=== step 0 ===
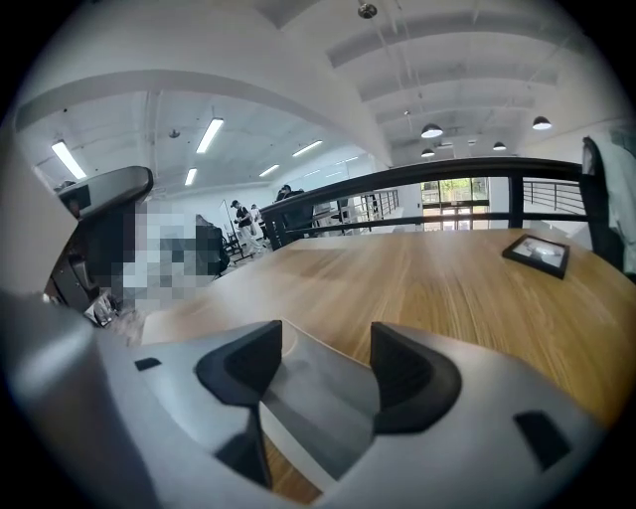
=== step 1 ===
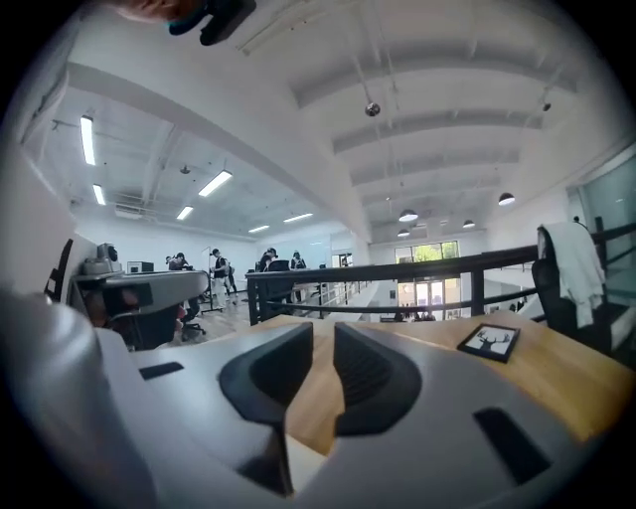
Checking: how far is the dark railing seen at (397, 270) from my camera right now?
0.711 metres

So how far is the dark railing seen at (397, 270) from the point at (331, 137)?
3.280 metres

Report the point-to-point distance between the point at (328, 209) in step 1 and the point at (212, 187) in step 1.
2.690 metres

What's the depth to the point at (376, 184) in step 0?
0.659 metres

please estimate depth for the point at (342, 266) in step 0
0.398 metres

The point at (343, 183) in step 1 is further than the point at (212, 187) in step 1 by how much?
0.850 metres

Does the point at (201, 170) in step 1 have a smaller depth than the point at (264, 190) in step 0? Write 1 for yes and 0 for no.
1

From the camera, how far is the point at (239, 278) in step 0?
0.478 metres

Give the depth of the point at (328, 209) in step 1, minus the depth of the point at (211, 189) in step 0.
-2.240 metres

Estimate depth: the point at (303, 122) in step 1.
2.100 metres

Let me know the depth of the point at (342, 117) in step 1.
2.260 metres

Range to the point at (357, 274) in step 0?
0.341 metres

